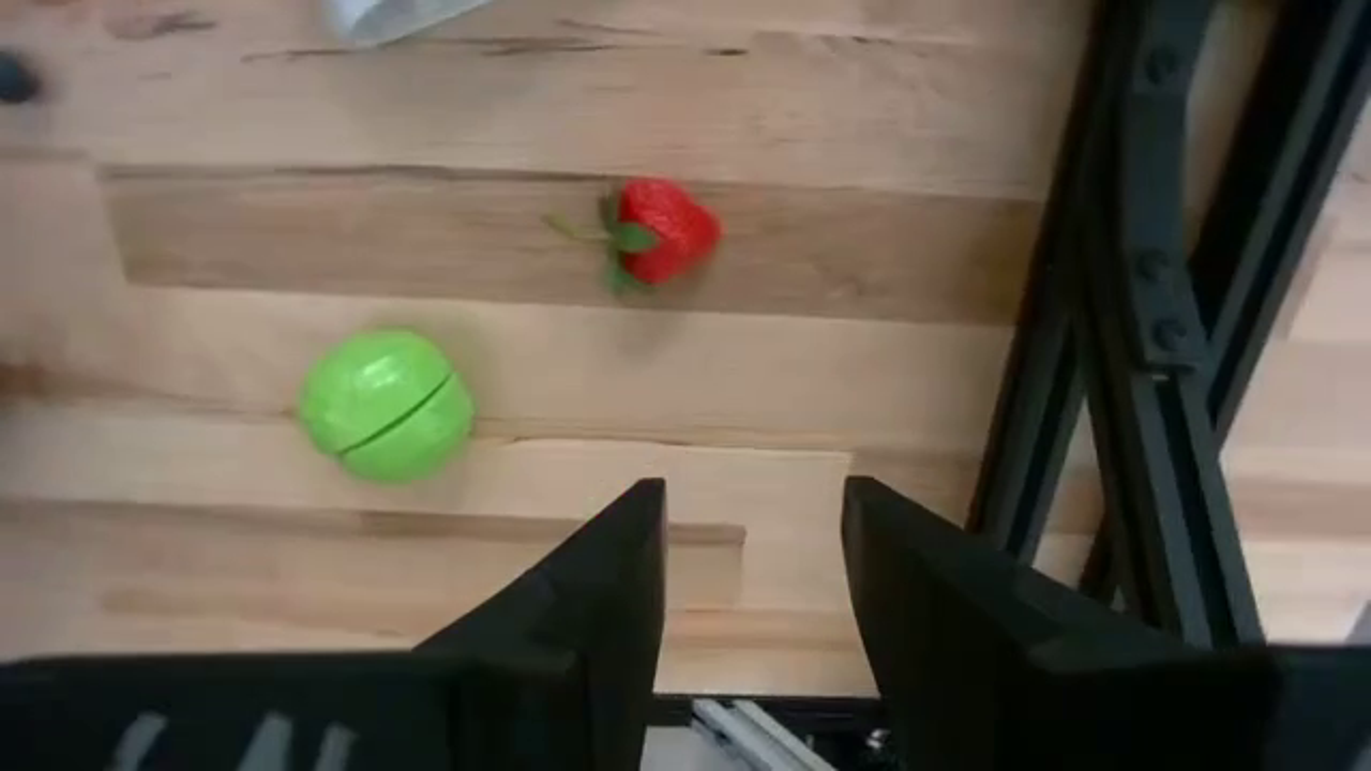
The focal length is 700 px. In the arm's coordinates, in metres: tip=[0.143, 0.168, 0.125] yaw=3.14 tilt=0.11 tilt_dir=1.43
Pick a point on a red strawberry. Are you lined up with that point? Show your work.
Red strawberry: pixel (656, 228)
Spot straight below the gripper: (736, 255)
Gap right in the picture ≈ -0.024 m
Gap up in the picture ≈ 0.017 m
Picture right, in the arm's axes = (cos(yaw), sin(yaw)) = (cos(3.14), sin(3.14)) = (-1.000, 0.002)
Picture up, in the arm's axes = (-sin(yaw), cos(yaw)) = (-0.002, -1.000)
Move = gap right × picture right + gap up × picture up = -0.024 × (-1.000, 0.002) + 0.017 × (-0.002, -1.000) = (0.024, -0.017) m
Goal = tip + move = (0.143, 0.168) + (0.024, -0.017) = (0.167, 0.151) m
Distance to move = √(0.024² + (-0.017)²) = 0.029 m
Lined up (within 0.02 m)? 0.029 ≥ 0.02, so no
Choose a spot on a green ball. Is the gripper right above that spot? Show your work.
Green ball: pixel (386, 403)
Spot straight below the gripper: (736, 255)
Gap right in the picture ≈ -0.108 m
Gap up in the picture ≈ -0.034 m
Picture right, in the arm's axes = (cos(yaw), sin(yaw)) = (cos(3.14), sin(3.14)) = (-1.000, 0.002)
Picture up, in the arm's axes = (-sin(yaw), cos(yaw)) = (-0.002, -1.000)
Move = gap right × picture right + gap up × picture up = -0.108 × (-1.000, 0.002) + (-0.034) × (-0.002, -1.000) = (0.108, 0.034) m
Goal = tip + move = (0.143, 0.168) + (0.108, 0.034) = (0.251, 0.202) m
Distance to move = √(0.108² + 0.034²) = 0.113 m
Lined up (within 0.02 m)? 0.113 ≥ 0.02, so no
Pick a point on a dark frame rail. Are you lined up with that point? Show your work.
Dark frame rail: pixel (1115, 322)
Spot straight below the gripper: (736, 255)
Gap right in the picture ≈ 0.102 m
Gap up in the picture ≈ -0.004 m
Picture right, in the arm's axes = (cos(yaw), sin(yaw)) = (cos(3.14), sin(3.14)) = (-1.000, 0.002)
Picture up, in the arm's axes = (-sin(yaw), cos(yaw)) = (-0.002, -1.000)
Move = gap right × picture right + gap up × picture up = 0.102 × (-1.000, 0.002) + (-0.004) × (-0.002, -1.000) = (-0.102, 0.004) m
Goal = tip + move = (0.143, 0.168) + (-0.102, 0.004) = (0.041, 0.172) m
Distance to move = √((-0.102)² + 0.004²) = 0.102 m
Lined up (within 0.02 m)? 0.102 ≥ 0.02, so no
